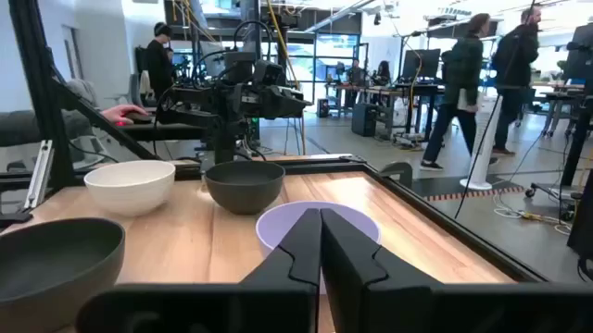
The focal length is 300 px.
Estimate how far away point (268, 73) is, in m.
0.621
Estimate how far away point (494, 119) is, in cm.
303.4
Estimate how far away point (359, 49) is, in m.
5.246
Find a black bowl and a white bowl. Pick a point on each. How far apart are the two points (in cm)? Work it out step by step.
Black bowl: pixel (252, 190), depth ≈ 50.9 cm
White bowl: pixel (126, 199), depth ≈ 50.1 cm
Offset in the image plane ≈ 21.1 cm
Depth offset = 50.9 - 50.1 = 0.8 cm
Straight-line distance = √(offset in the image plane² + depth offset²) = √(21.1² + 0.8²) = 21.1 cm
